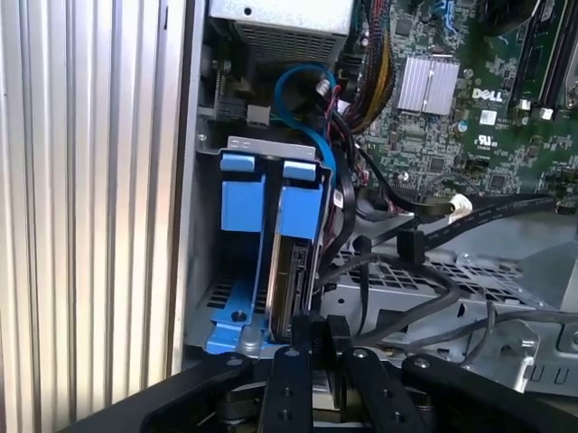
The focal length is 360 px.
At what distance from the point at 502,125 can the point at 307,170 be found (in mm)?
224

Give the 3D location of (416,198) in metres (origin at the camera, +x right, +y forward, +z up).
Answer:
(0.113, 0.317, 0.019)

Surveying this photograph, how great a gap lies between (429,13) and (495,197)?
165 mm

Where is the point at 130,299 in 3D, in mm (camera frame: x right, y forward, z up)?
(-163, 364, -82)

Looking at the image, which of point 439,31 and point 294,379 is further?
point 439,31

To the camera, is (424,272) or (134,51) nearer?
(424,272)

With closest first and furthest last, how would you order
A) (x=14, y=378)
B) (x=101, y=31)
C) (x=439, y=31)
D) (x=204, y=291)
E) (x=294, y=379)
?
(x=294, y=379)
(x=204, y=291)
(x=439, y=31)
(x=101, y=31)
(x=14, y=378)

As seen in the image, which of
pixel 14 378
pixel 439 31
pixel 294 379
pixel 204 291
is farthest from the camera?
pixel 14 378

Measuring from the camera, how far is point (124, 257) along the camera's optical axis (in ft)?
1.162

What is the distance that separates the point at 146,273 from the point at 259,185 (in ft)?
0.756

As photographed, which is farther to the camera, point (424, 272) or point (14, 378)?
point (14, 378)

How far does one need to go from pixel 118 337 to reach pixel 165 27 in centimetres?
30.9

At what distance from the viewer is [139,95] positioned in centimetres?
32.1

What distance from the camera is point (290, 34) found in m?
0.164

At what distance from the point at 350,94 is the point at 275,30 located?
0.127m

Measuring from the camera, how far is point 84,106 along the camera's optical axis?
1.057 ft

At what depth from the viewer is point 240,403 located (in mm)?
101

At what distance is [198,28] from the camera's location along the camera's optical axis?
153 mm

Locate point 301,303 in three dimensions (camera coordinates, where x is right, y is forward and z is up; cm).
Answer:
(0.7, 20.5, -4.8)

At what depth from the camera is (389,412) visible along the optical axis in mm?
77

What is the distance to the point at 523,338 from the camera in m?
0.203

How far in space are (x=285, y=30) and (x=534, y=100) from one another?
0.226m

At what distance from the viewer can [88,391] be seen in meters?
0.391
